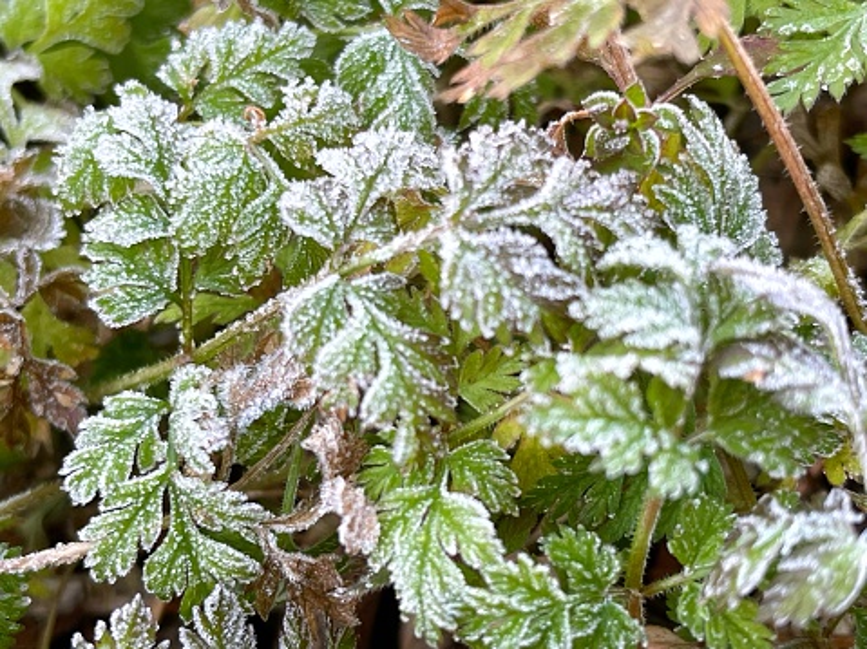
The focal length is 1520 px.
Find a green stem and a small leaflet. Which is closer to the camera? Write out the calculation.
Green stem: pixel (185, 358), depth: about 24.8 cm
Small leaflet: pixel (359, 188), depth: about 22.3 cm
Compare the depths: 22.3 < 24.8
Closer: small leaflet
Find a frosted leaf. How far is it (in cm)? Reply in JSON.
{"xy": [607, 422], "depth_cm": 19.6}
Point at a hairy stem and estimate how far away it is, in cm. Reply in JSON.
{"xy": [641, 554], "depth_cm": 21.7}
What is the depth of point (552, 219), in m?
0.212
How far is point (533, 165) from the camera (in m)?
0.220
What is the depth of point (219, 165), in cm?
23.8
